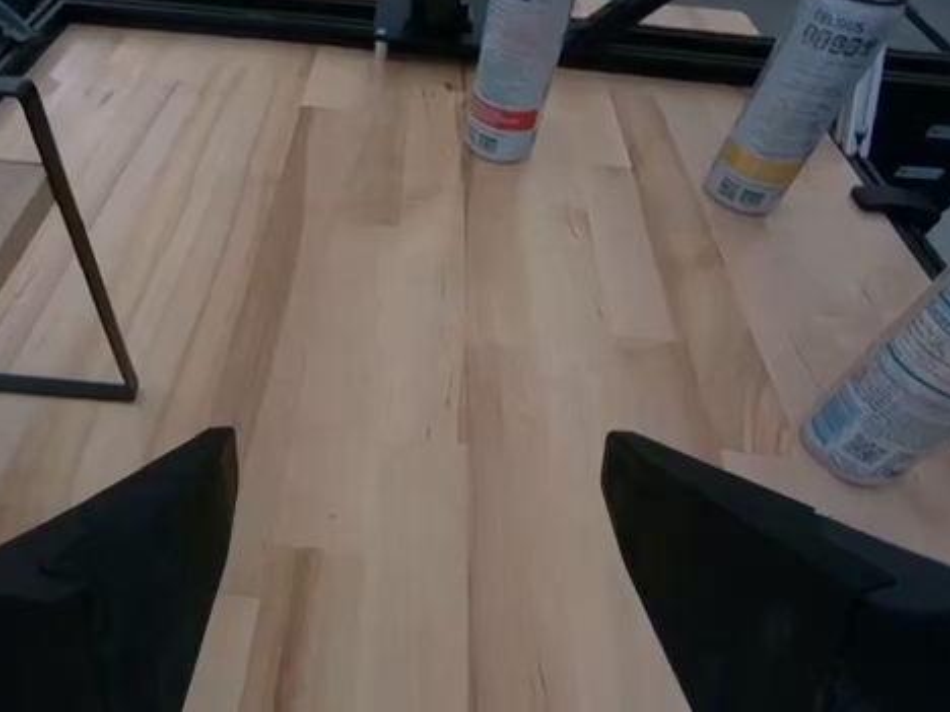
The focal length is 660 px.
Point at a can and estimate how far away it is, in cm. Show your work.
Pixel: (849, 11)
Opposite edges: (766, 65), (837, 110)
Span in the image = sqrt((837 - 766)^2 + (110 - 65)^2) = 84 px
Real span ≈ 5.4 cm
Distance from the camera = focal length * real span / span in the image = 660 * 5.4 / 84 = 42.4 cm
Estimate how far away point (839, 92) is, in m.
0.423
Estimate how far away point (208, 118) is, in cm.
54.6
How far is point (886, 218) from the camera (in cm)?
51.6
